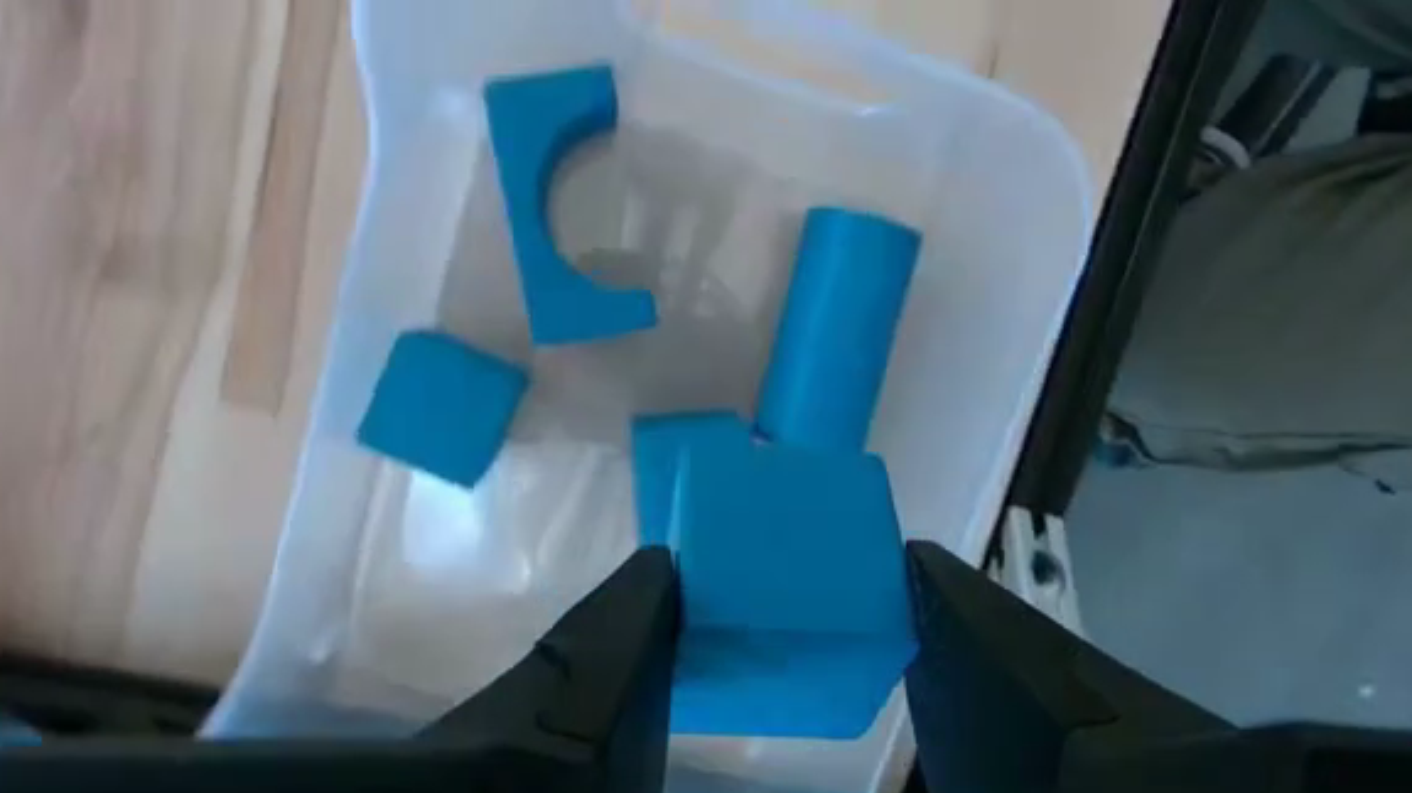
The distance separating the smooth white plastic bin near (x=789, y=119) and the blue block near (x=450, y=391) is roughly 11.8 cm.
The estimated width of the blue block near (x=450, y=391) is 3.0 cm.
Checking the smooth white plastic bin against the blue block near (x=450, y=391), the farther from the camera turns out to be the smooth white plastic bin.
